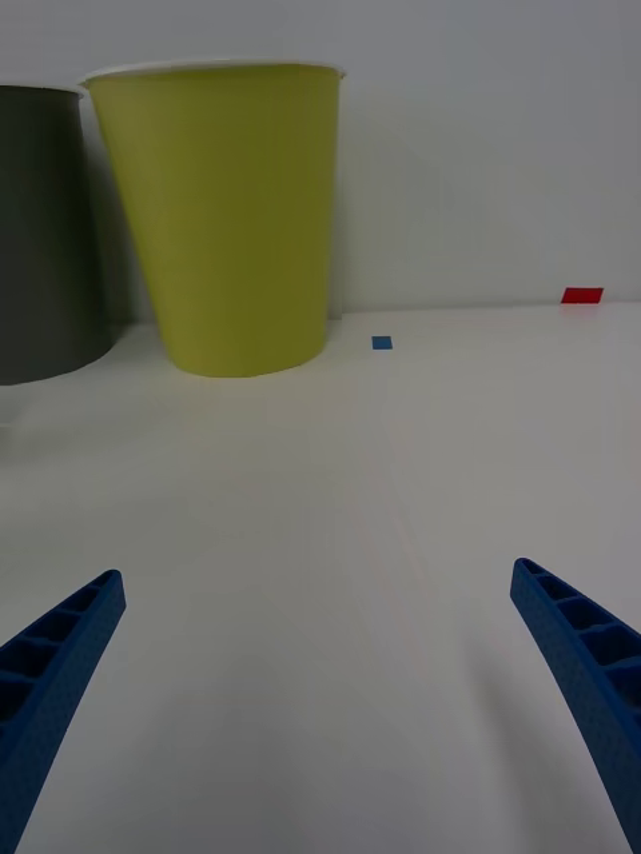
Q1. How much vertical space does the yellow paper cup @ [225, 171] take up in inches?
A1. about 8.8 inches

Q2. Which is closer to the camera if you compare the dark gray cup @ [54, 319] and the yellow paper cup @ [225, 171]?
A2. the yellow paper cup

